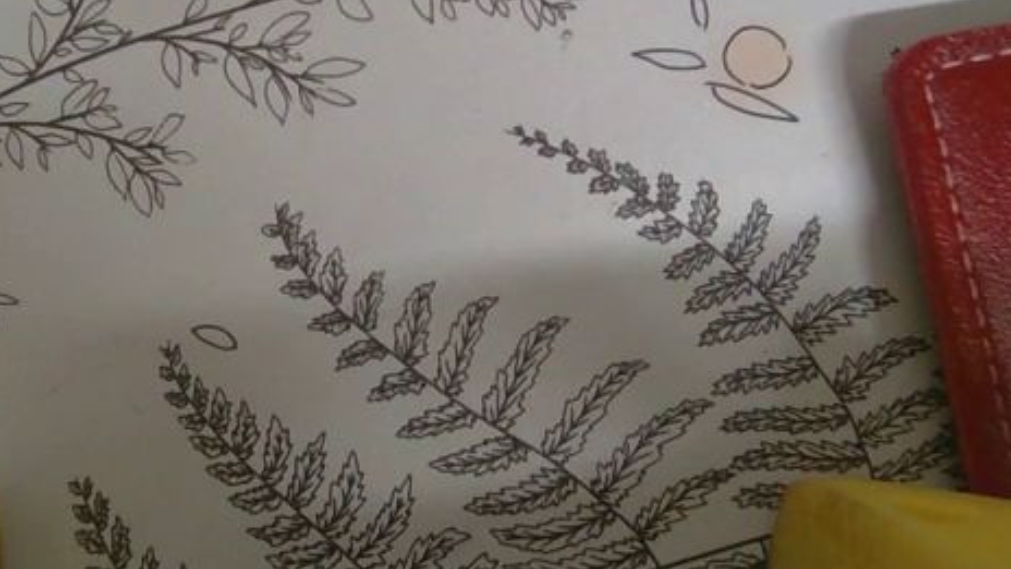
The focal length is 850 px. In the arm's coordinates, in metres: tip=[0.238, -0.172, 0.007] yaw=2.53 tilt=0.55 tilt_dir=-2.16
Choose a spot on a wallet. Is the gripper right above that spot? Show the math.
Wallet: pixel (988, 103)
Spot straight below the gripper: (418, 504)
Error right in the picture: about 0.059 m
Error up in the picture: about 0.041 m
Picture right, in the arm's axes = (cos(yaw), sin(yaw)) = (cos(2.53), sin(2.53)) = (-0.819, 0.574)
Picture up, in the arm's axes = (-sin(yaw), cos(yaw)) = (-0.574, -0.819)
Move = error right * picture right + error up * picture up = 0.059 * (-0.819, 0.574) + 0.041 * (-0.574, -0.819) = (-0.072, 0.000) m
Target = tip + move = (0.238, -0.172) + (-0.072, 0.000) = (0.166, -0.172) m
Distance to move = sqrt((-0.072)^2 + 0.000^2) = 0.072 m
Lined up (within 0.02 m)? 0.072 >= 0.02, so no
